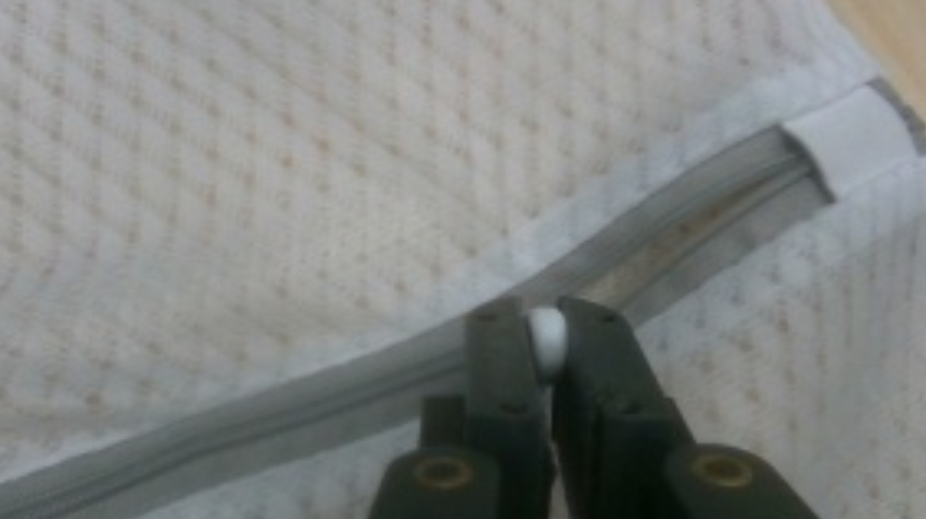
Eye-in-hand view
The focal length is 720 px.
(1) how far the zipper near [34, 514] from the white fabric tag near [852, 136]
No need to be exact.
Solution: 155 millimeters
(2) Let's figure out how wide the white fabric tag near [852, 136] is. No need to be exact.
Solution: 18 millimeters
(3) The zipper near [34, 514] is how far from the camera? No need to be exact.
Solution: 113 millimeters
